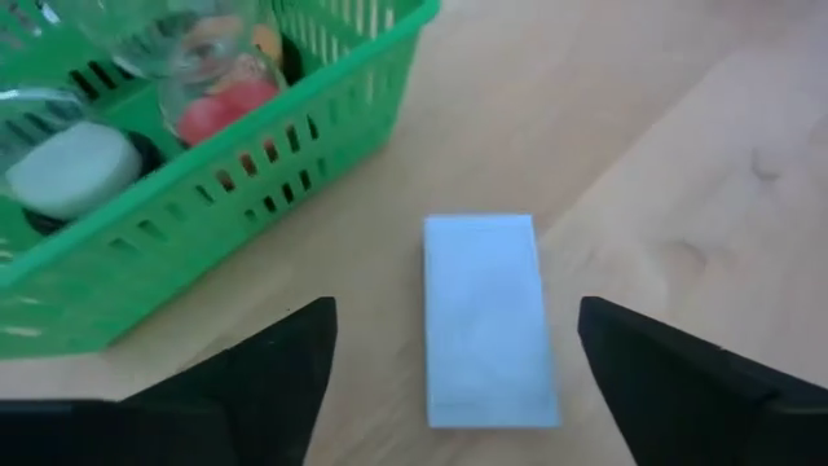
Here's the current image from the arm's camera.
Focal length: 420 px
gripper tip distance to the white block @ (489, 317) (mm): 10
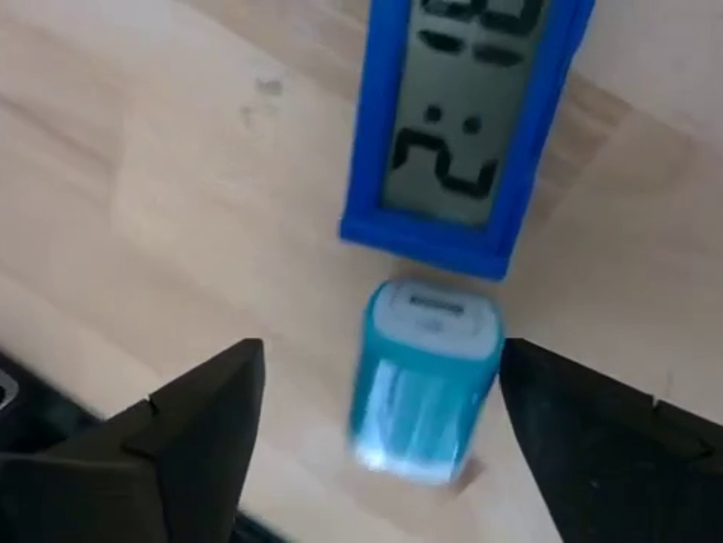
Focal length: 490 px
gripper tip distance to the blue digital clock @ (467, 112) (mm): 54
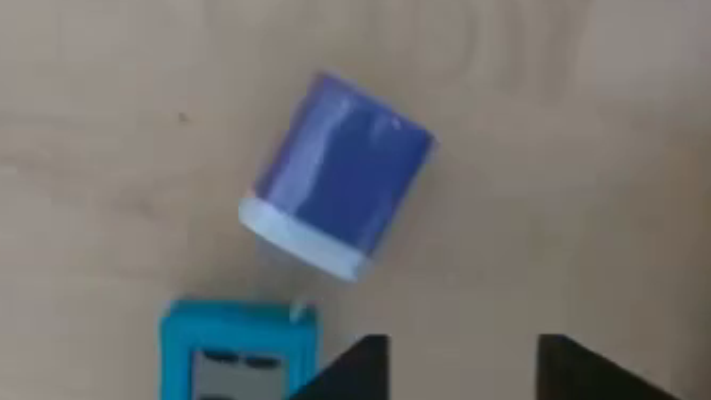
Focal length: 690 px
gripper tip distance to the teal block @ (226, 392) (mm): 77
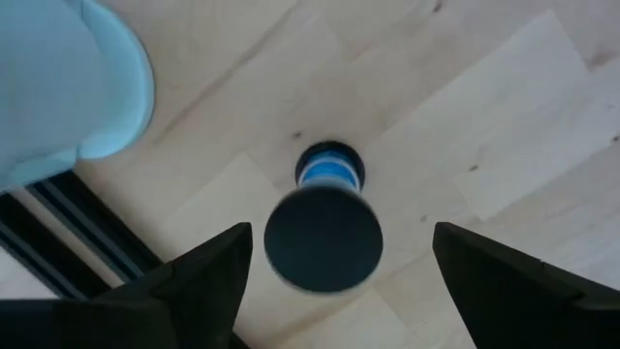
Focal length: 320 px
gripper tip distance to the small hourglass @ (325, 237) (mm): 9
